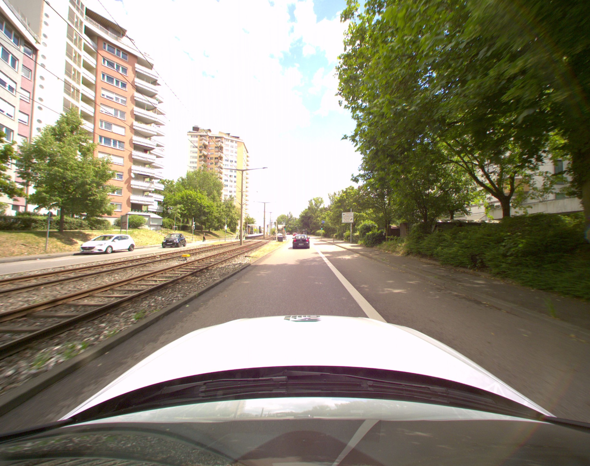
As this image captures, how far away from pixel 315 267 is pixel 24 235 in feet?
72.3

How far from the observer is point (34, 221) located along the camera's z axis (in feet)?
68.5

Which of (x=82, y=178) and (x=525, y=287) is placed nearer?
(x=525, y=287)

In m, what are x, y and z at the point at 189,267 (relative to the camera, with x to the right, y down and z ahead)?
(-5.24, 1.67, 10.52)

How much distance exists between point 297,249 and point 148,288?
48.8 feet

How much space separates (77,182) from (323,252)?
22883 millimetres

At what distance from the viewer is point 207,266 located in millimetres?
10937

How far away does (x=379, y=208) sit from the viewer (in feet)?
65.2

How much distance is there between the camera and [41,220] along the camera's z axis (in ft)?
69.8

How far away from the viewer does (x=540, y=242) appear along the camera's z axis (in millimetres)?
6213

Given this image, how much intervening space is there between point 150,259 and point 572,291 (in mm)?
17353

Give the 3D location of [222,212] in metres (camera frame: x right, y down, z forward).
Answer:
(-20.92, -5.23, 60.24)

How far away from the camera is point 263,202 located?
59.1m

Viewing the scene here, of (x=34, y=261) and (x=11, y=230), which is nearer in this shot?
(x=34, y=261)

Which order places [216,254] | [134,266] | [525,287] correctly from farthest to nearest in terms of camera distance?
[216,254], [134,266], [525,287]

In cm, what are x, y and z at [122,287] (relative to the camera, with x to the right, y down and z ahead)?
(-531, 165, 664)

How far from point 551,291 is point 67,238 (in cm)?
2907

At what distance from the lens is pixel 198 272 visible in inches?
351

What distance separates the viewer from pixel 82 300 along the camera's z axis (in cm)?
528

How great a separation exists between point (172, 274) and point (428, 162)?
9.39 metres

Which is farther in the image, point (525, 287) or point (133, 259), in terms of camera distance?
point (133, 259)

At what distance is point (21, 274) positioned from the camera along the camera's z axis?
25.7 feet

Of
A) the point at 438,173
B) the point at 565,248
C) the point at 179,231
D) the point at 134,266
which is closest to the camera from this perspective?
the point at 565,248
